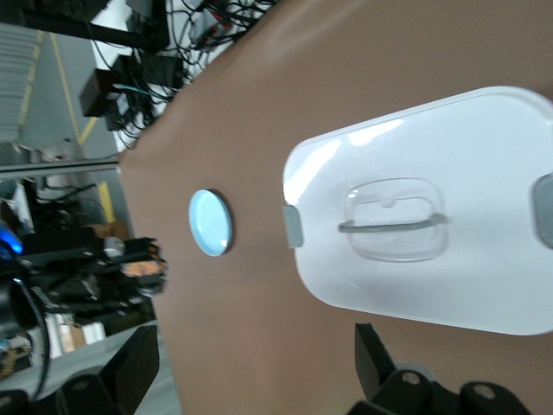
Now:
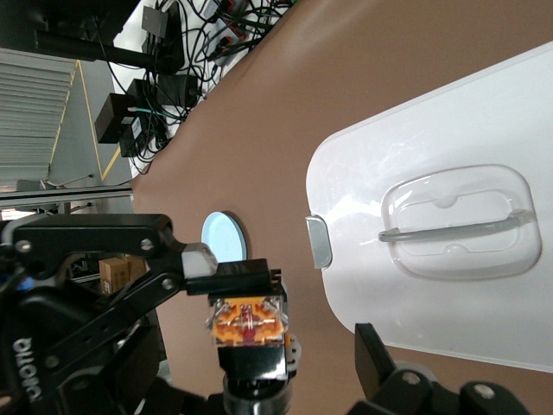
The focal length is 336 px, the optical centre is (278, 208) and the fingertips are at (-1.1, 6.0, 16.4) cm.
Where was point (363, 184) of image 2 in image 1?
[329, 183]
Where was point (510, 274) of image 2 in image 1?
[426, 258]
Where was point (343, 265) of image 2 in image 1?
[312, 247]
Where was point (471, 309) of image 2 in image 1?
[400, 282]
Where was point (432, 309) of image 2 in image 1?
[375, 282]
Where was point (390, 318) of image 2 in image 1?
[345, 288]
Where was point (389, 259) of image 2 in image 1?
[346, 243]
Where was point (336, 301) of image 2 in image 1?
[306, 274]
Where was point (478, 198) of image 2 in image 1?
[409, 202]
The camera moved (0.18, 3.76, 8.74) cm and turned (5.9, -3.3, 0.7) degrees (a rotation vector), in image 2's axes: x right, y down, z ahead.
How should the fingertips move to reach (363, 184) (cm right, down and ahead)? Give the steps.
Same point in image 1: (329, 183)
Lens distortion: small
Without the rotation = (329, 183) rotated by (-5.9, 3.3, -0.7) degrees = (349, 217)
Shift in y = 217 - 184 = 33 px
Pixels from centre = 217 - 208 = 9 px
Depth = (focal length * move down - pixels from centre * move ahead) / shift = (336 * 3.76 - 9 * 8.74) / 33 = (1263.36 - 78.66) / 33 = 1184.7 / 33 = 35.9 cm
Right of the camera = (x - centre x) * depth / focal length = (363 - 278) * 35.9 / 336 = 9.1 cm
Down from the camera = (y - centre y) * depth / focal length = (184 - 208) * 35.9 / 336 = -2.6 cm
Offset = (right, down, depth) - fingertips = (9.1, -2.6, 35.9) - (-1.1, 6.0, 16.4) = (10.2, -8.6, 19.5) cm
Would closing now pinch that exact spot? no
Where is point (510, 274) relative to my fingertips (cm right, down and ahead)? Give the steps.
Same point in image 1: (426, 258)
Lens distortion: small
Without the rotation = (426, 258) rotated by (-5.9, 3.3, -0.7) degrees = (454, 294)
Shift in x = 454 - 510 = -56 px
Pixels from centre = 454 - 278 = 176 px
Depth = (focal length * move right - pixels from centre * move ahead) / shift = (336 * 0.18 - 176 * 8.74) / (-56) = (60.48 - 1538.24) / (-56) = -1477.76 / (-56) = 26.4 cm
Right of the camera ≈ 18.5 cm
Down from the camera ≈ 5.2 cm
Offset = (right, down, depth) - fingertips = (18.5, 5.2, 26.4) - (-1.1, 6.0, 16.4) = (19.6, -0.8, 10.0) cm
Would closing now pinch that exact spot? no
